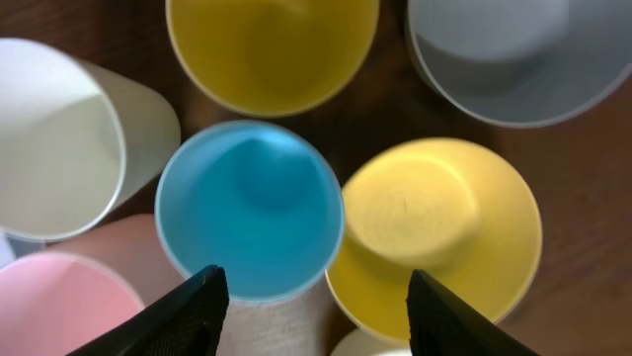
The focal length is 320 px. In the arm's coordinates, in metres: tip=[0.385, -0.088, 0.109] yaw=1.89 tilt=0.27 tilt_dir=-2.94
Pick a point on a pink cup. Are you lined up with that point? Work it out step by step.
Pink cup: pixel (69, 300)
Spot straight below the gripper: (308, 204)
Gap right in the picture: about -0.135 m
Gap up in the picture: about -0.048 m
Picture right, in the arm's axes = (cos(yaw), sin(yaw)) = (cos(1.89), sin(1.89)) = (-0.314, 0.949)
Picture up, in the arm's axes = (-sin(yaw), cos(yaw)) = (-0.949, -0.314)
Move = gap right * picture right + gap up * picture up = -0.135 * (-0.314, 0.949) + (-0.048) * (-0.949, -0.314) = (0.088, -0.113) m
Goal = tip + move = (0.385, -0.088) + (0.088, -0.113) = (0.473, -0.201) m
Length of the move = sqrt(0.088^2 + (-0.113)^2) = 0.143 m
Lined up (within 0.02 m)? 0.143 >= 0.02, so no
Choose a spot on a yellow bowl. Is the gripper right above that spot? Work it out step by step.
Yellow bowl: pixel (271, 53)
Spot straight below the gripper: (308, 204)
Gap right in the picture: about -0.022 m
Gap up in the picture: about 0.092 m
Picture right, in the arm's axes = (cos(yaw), sin(yaw)) = (cos(1.89), sin(1.89)) = (-0.314, 0.949)
Picture up, in the arm's axes = (-sin(yaw), cos(yaw)) = (-0.949, -0.314)
Move = gap right * picture right + gap up * picture up = -0.022 * (-0.314, 0.949) + 0.092 * (-0.949, -0.314) = (-0.080, -0.050) m
Goal = tip + move = (0.385, -0.088) + (-0.080, -0.050) = (0.305, -0.138) m
Length of the move = sqrt((-0.080)^2 + (-0.050)^2) = 0.094 m
Lined up (within 0.02 m)? 0.094 >= 0.02, so no
